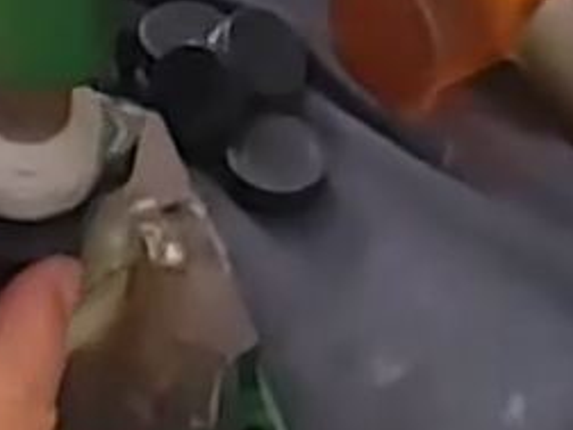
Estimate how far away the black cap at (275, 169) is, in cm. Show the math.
Edge pixels: (223, 163), (326, 163)
Physical size ≈ 3.4 cm
Apparent size = 326 - 223 = 103 px
Focal length ≈ 1510 px
Depth = focal length × physical size / apparent size = 1510 × 3.4 / 103 = 49.8 cm
